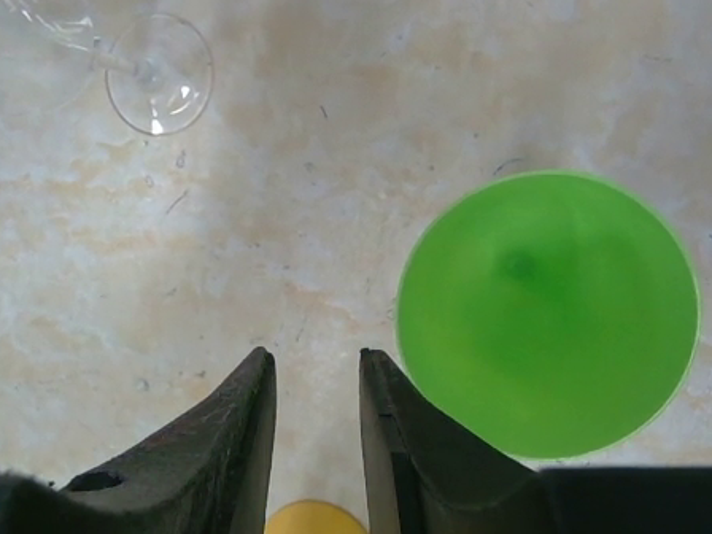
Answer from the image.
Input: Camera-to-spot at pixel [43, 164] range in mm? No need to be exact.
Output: 387
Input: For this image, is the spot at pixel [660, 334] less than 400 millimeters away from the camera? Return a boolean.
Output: True
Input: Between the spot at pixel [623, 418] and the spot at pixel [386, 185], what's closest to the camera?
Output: spot at pixel [623, 418]
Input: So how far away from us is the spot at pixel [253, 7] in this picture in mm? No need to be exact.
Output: 347
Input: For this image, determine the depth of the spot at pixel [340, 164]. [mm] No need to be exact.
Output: 349
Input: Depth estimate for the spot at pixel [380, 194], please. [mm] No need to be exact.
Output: 347
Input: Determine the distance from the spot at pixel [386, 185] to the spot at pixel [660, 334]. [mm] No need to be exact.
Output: 194
